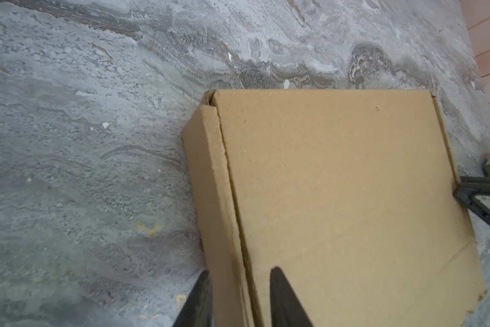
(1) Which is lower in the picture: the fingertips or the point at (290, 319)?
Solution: The point at (290, 319) is lower in the picture.
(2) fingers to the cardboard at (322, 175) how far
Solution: Looks like 8.5 cm.
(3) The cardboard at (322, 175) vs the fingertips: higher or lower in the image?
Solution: In the image, the cardboard at (322, 175) appears higher than the fingertips.
